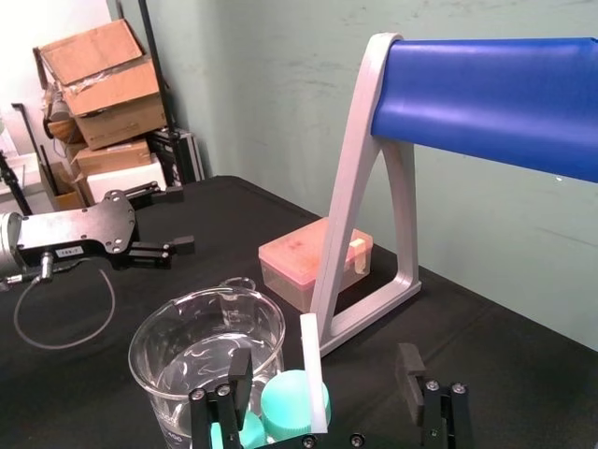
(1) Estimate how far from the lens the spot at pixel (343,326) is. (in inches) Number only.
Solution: 14.4
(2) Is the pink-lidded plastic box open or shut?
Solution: The pink-lidded box is shut.
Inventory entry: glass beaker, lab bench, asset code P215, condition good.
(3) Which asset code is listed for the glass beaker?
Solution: The glass beaker's asset code is P215.
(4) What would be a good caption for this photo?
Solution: A robot gripper reaches toward glassware and turquoise-capped items on a black-covered table.
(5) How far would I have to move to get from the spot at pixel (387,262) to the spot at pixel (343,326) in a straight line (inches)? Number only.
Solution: 6.1
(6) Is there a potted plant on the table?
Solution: No, there is no potted plant on the table.
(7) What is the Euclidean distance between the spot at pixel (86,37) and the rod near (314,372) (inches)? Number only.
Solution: 69.6
